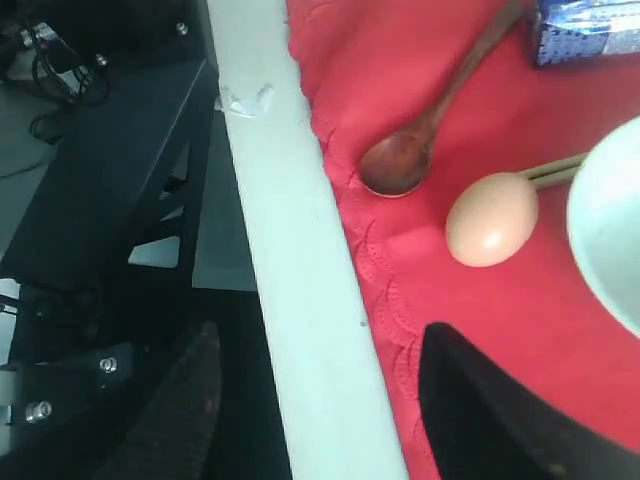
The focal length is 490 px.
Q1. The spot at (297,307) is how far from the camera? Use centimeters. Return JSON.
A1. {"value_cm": 30.9}

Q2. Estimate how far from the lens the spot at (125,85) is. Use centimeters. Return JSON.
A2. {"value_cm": 39.4}

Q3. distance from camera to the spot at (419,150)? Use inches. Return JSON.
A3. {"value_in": 12.5}

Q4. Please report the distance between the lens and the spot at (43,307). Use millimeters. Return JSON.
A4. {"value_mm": 404}

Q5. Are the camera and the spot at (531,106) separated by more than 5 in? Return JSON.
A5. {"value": true}

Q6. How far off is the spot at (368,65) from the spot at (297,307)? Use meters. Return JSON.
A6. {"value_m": 0.177}

